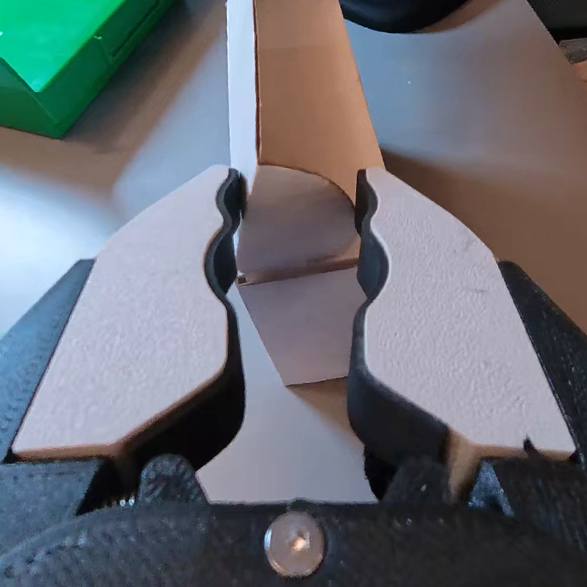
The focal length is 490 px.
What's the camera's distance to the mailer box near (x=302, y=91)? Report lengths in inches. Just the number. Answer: 6.0
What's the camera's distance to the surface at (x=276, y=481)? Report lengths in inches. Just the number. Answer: 9.0
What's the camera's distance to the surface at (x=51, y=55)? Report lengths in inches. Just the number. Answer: 14.6
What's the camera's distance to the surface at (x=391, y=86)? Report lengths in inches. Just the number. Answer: 12.6
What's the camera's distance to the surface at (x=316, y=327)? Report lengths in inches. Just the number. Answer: 7.3
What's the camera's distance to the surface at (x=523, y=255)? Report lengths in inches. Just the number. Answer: 10.2
